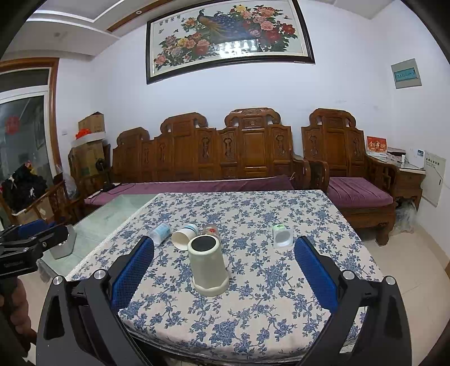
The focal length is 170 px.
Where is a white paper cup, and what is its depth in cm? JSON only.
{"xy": [182, 236], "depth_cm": 52.6}
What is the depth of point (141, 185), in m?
1.71
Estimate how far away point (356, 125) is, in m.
1.28
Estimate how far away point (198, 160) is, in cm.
167.2
